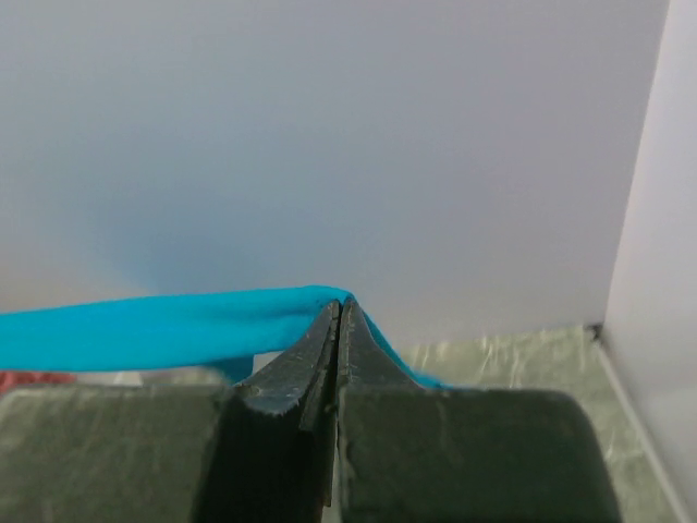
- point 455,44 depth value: 17 inches
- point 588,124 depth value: 20 inches
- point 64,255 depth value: 26 inches
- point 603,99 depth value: 19 inches
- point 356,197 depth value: 23 inches
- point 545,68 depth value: 18 inches
